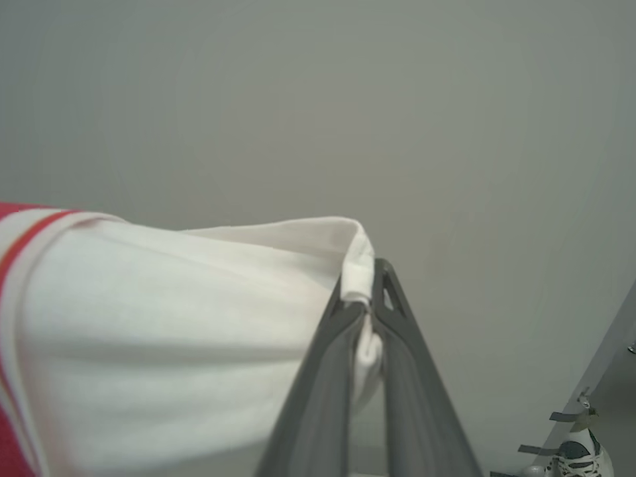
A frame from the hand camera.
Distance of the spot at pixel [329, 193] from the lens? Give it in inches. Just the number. 16.2
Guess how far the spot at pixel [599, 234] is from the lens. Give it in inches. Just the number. 13.8
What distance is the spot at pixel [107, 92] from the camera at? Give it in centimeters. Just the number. 42.2
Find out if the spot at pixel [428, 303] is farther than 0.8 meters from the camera No
